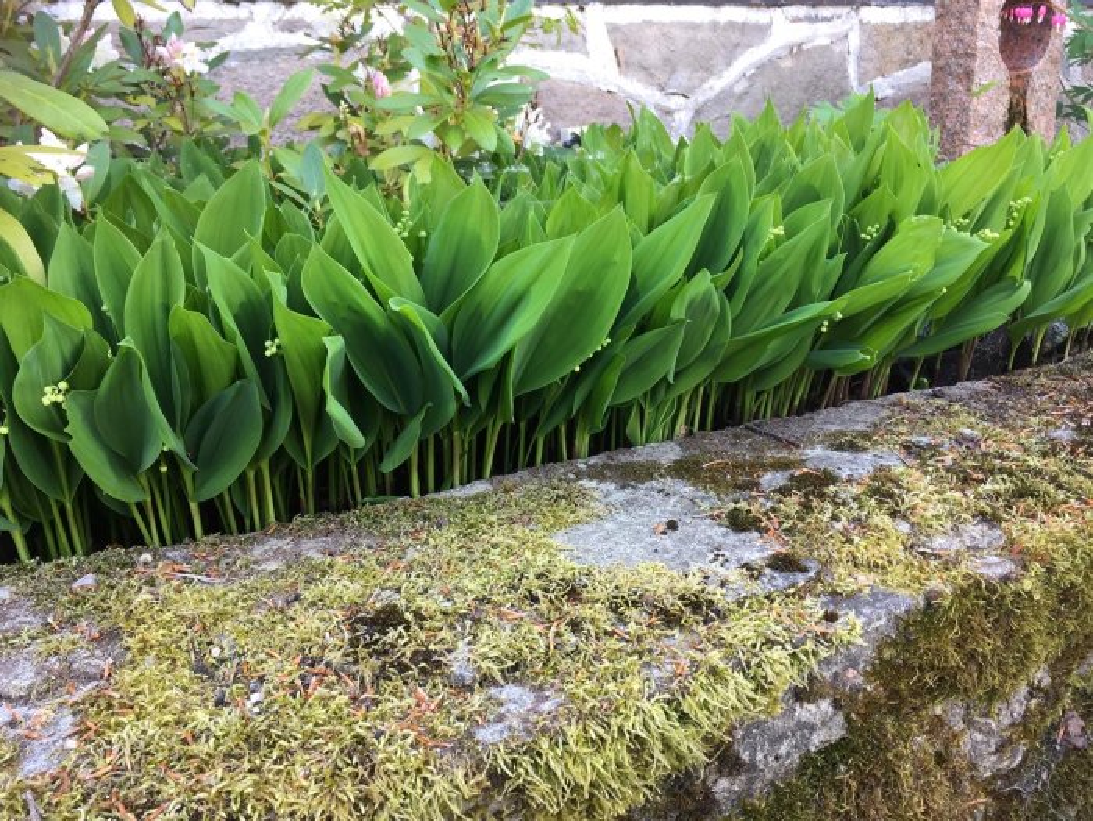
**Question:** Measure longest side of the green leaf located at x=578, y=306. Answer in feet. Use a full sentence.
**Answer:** The length of the green leaf located at x=578, y=306 is about 0.6 ft.

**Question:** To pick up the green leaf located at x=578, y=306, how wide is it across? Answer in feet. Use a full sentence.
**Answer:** For the green leaf located at x=578, y=306, the width is 0.2 ft.

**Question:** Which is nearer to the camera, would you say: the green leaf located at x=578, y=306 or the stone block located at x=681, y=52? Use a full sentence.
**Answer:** Out of the green leaf located at x=578, y=306 and the stone block located at x=681, y=52, closest to the camera is the green leaf.

